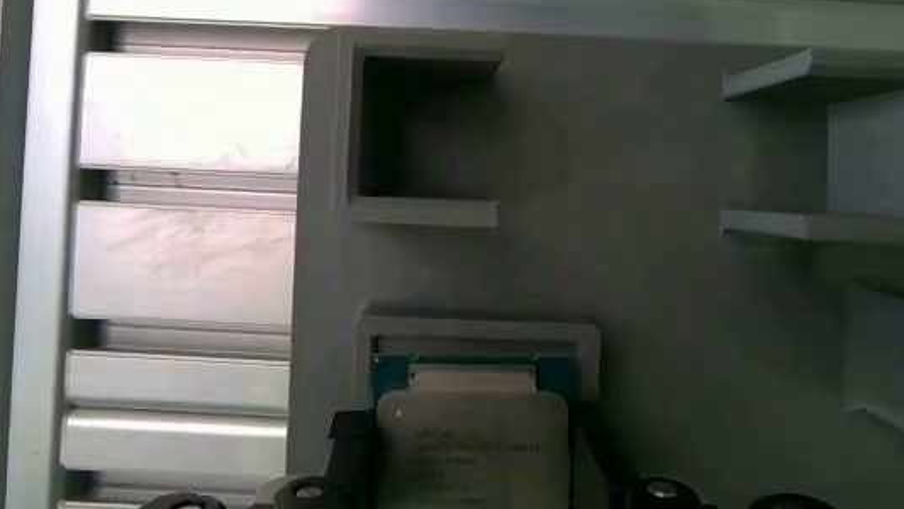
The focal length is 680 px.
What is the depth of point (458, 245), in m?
0.17
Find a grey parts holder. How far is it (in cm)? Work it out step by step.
Pixel: (898, 123)
Edges: (844, 241), (847, 53)
Size in pixels = sqrt((847 - 844)^2 + (241 - 53)^2) = 188 px
Actual size ≈ 3.8 cm
Depth = focal length * actual size / size in pixels = 680 * 3.8 / 188 = 13.7 cm
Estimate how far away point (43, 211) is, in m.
0.18
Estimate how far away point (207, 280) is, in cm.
17.8
